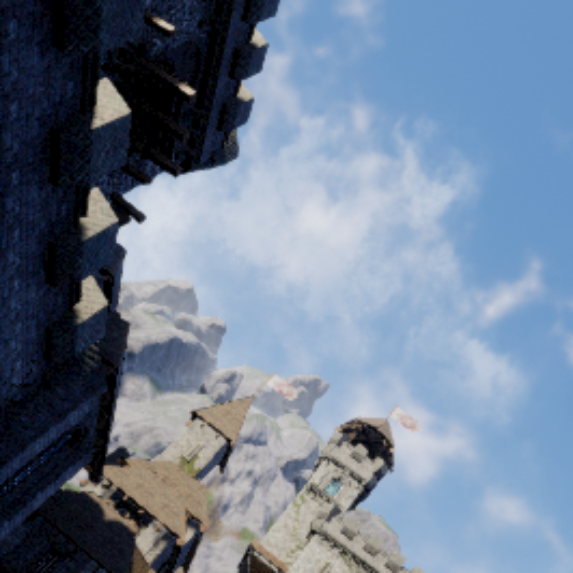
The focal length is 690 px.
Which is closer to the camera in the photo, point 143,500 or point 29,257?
point 29,257

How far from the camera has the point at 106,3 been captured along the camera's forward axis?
493 inches

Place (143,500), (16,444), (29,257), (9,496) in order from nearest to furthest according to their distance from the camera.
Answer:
(29,257) → (16,444) → (9,496) → (143,500)

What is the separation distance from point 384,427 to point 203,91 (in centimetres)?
5542

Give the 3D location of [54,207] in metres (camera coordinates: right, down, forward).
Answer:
(-5.09, -1.66, 15.44)

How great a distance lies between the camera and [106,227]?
16.7 meters

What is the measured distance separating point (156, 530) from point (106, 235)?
84.4ft

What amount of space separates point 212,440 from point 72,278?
3557 cm

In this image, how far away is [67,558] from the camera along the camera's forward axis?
29.9 m

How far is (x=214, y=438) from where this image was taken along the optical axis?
166 feet

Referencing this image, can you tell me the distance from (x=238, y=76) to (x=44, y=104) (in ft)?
58.6

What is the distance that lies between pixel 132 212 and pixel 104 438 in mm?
9103

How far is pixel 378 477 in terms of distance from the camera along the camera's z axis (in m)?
71.6

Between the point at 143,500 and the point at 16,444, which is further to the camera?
the point at 143,500

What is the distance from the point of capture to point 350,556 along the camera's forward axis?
61.5m

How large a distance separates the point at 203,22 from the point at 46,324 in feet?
47.8

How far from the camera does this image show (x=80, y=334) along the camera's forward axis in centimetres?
1858

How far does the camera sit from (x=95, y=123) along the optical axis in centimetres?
1431

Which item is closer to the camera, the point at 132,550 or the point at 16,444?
the point at 16,444

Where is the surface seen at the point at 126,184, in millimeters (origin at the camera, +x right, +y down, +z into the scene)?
(-6643, -4096, 29131)

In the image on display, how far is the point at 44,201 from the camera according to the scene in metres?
15.0

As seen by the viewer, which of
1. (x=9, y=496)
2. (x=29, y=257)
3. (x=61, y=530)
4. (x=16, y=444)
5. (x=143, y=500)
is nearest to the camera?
(x=29, y=257)

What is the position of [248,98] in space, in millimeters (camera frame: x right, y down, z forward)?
(-1696, -8320, 31982)
